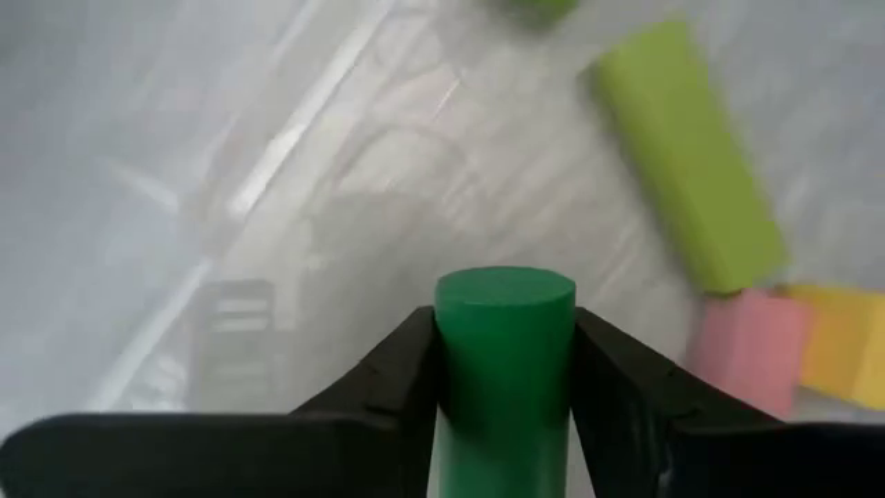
Input: Estimate the actual length of the lime bar near (x=665, y=105).
Output: 0.075 meters.
